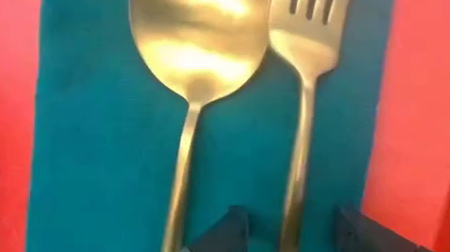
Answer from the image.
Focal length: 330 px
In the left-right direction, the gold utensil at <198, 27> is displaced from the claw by 3.4cm left.
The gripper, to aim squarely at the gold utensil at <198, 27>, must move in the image up.
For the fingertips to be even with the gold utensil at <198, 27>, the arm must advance 2.8cm.
